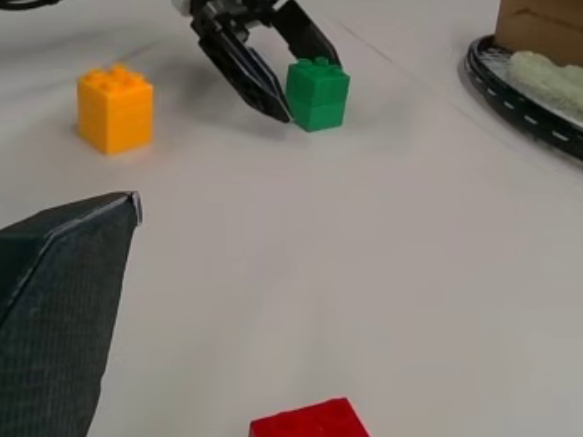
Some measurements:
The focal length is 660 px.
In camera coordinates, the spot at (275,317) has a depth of 267 millimetres.
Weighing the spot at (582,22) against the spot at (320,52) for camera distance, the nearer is the spot at (320,52).
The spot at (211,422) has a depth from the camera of 221 millimetres.
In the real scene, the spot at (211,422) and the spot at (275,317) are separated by 57 millimetres, point to point.
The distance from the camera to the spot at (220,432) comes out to 217 millimetres.
